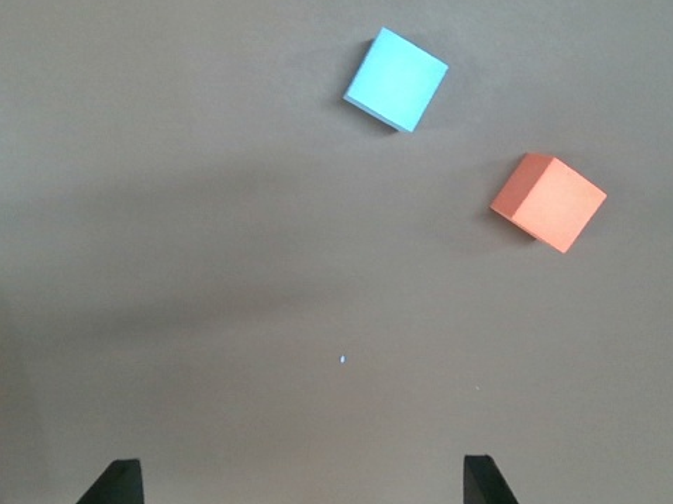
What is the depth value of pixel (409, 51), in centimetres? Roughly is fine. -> 43
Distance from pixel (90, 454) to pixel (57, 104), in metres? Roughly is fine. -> 0.35
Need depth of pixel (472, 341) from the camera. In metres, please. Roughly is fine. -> 0.55
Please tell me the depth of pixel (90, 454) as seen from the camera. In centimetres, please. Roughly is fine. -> 56
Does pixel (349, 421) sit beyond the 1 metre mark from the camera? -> no
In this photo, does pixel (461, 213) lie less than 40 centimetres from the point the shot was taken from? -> no
